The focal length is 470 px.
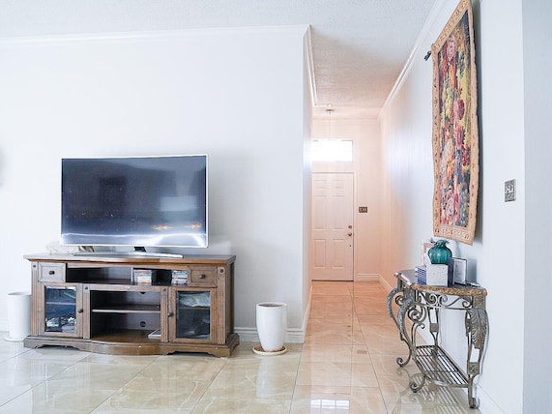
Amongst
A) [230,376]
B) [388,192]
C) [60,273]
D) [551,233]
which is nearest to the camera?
[551,233]

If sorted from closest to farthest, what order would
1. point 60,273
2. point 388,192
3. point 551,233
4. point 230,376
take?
point 551,233
point 230,376
point 60,273
point 388,192

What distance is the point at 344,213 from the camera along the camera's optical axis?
7.94 metres

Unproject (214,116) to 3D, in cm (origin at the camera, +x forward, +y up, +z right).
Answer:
(420, 81, -55)

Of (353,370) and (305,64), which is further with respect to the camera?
(305,64)

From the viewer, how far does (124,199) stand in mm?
3976

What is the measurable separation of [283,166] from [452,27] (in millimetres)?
1729

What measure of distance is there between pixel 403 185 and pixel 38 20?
4.04 m

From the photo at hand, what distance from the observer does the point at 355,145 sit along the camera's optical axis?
791 centimetres

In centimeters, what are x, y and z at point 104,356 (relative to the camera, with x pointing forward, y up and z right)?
(371, -118, -135)

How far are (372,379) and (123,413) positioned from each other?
63.5 inches

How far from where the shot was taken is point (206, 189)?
3.83 m

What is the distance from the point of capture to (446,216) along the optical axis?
3.25 meters

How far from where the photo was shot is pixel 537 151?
2.14 m

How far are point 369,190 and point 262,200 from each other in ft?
13.4

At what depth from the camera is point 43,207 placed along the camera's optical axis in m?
4.45

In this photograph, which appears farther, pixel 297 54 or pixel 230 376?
pixel 297 54

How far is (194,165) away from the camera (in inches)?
152

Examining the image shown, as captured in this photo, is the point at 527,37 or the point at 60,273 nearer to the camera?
the point at 527,37

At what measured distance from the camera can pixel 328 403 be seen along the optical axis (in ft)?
9.10

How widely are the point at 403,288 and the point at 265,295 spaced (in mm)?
1335

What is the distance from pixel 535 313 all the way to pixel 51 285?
3.53 m

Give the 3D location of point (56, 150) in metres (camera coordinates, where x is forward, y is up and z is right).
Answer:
(4.44, 0.53, -2.07)
